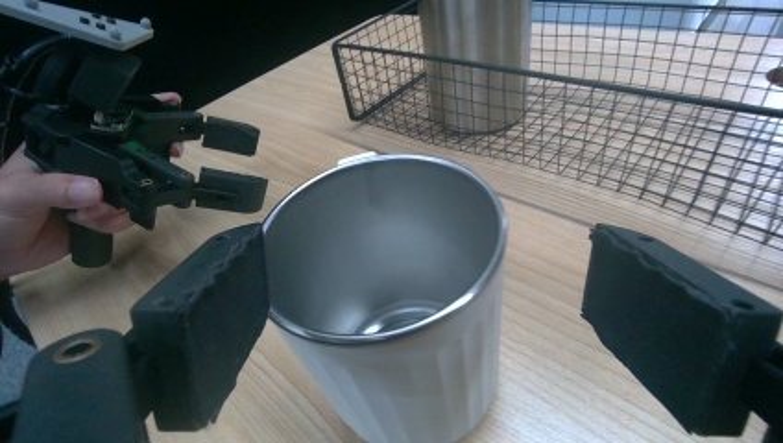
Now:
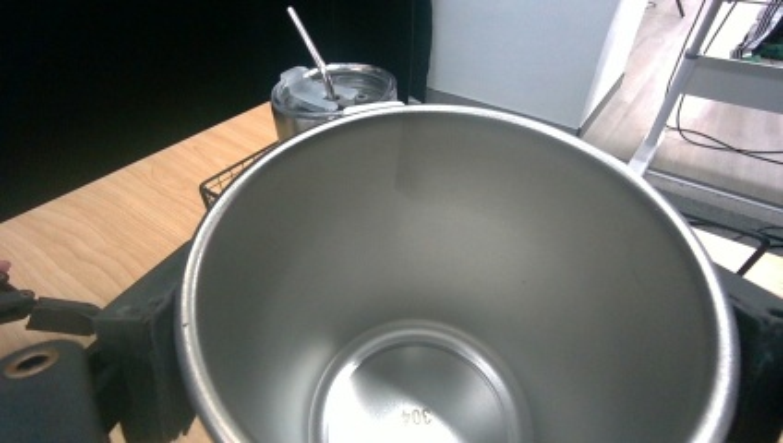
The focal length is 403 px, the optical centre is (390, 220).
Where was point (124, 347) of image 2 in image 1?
on the gripper
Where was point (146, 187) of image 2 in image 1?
[266, 95]
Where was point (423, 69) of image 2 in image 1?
hidden
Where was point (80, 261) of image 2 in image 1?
hidden
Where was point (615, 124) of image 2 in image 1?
hidden
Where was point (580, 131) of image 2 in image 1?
hidden
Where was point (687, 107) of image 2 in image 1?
out of view
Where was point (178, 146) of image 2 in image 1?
[286, 65]
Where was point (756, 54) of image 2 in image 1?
out of view
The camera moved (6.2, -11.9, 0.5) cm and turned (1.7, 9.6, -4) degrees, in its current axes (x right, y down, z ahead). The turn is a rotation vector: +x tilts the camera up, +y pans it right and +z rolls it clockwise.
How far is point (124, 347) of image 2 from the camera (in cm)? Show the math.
Same point in image 1: it moves with the camera, so can't triangulate
Depth: about 6.0 cm
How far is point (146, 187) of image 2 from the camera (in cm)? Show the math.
Same point in image 1: (266, 95)
Lens distortion: small
With the camera's turn undone = (266, 95) rotated by (-1.7, -9.6, 4) degrees = (198, 89)
Parallax in y = 89 - 187 = -98 px
Pixels from centre = 89 - 220 = -131 px
Depth = (focal length * move down - pixels from centre * move ahead) / parallax = (403 * (-11.9) - (-131) * 0.5) / (-98) = (-4795.7 - (-65.5)) / (-98) = -4730.2 / (-98) = 48.3 cm
